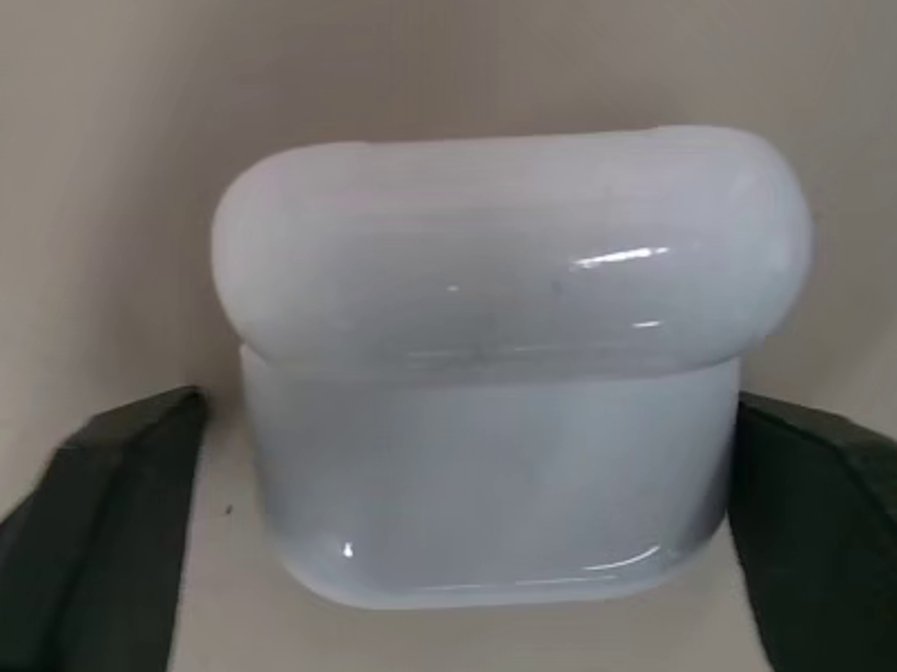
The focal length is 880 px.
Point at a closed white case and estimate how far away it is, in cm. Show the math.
Position in the image: (509, 371)
Edges: (243, 383), (740, 358)
Size in pixels = √((740 - 243)² + (383 - 358)²) = 498 px
True size ≈ 4.6 cm
Depth = focal length · true size / size in pixels = 880 · 4.6 / 498 = 8.1 cm
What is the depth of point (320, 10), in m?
0.085
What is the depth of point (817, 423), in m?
0.084
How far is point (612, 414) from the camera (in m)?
0.080
